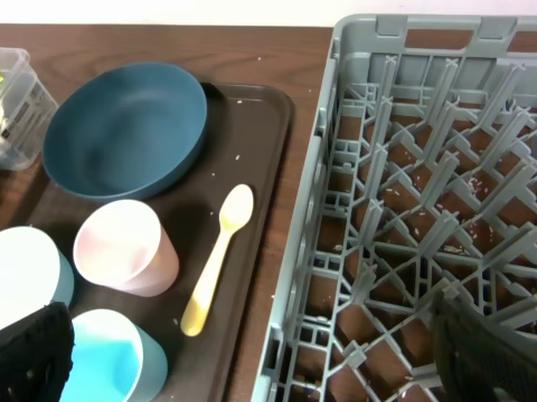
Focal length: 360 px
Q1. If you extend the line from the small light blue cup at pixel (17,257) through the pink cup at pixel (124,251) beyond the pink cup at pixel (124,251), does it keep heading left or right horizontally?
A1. right

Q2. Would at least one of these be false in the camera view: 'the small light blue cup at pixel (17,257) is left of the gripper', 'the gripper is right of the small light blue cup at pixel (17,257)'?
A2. no

